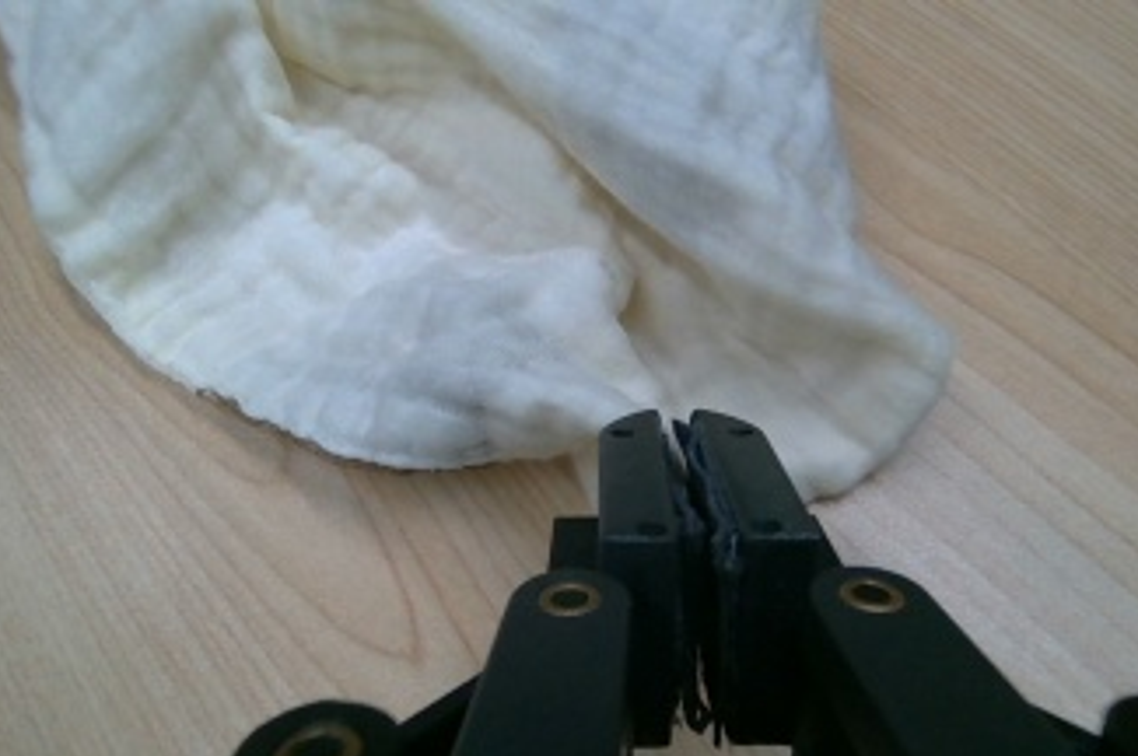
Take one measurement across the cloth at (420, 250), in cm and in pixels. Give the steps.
Real size: about 13.3 cm
Opposite edges: (54, 250), (859, 250)
Size in pixels = 859 - 54 = 805 px
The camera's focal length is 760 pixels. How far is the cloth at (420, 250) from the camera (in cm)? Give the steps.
Depth = focal length * real size / size in pixels = 760 * 13.3 / 805 = 12.6 cm
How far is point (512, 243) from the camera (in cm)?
12.6
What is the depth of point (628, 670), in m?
0.061
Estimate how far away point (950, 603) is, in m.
0.121
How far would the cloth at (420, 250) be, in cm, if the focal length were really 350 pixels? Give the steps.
Depth = focal length * real size / size in pixels = 350 * 13.3 / 805 = 5.8 cm
